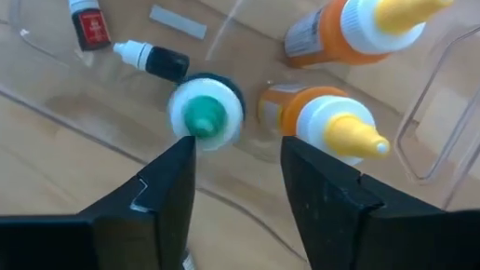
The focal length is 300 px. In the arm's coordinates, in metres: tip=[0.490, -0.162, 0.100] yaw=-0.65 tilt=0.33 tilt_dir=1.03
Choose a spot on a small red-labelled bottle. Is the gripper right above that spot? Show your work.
Small red-labelled bottle: at (87, 14)
Where the gripper would land: (237, 123)
Offset right in the image ≈ -0.094 m
Offset up in the image ≈ 0.069 m
Image right, in the arm's axes = (cos(yaw), sin(yaw)) = (cos(-0.65), sin(-0.65)) = (0.796, -0.605)
Image up, in the arm's axes = (-sin(yaw), cos(yaw)) = (0.605, 0.796)
Move = offset right × image right + offset up × image up = -0.094 × (0.796, -0.605) + 0.069 × (0.605, 0.796) = (-0.033, 0.112) m
New position = tip + move = (0.490, -0.162) + (-0.033, 0.112) = (0.457, -0.050) m
Distance to move = √((-0.033)² + 0.112²) = 0.117 m
Lined up (within 0.02 m)? 0.117 ≥ 0.02, so no
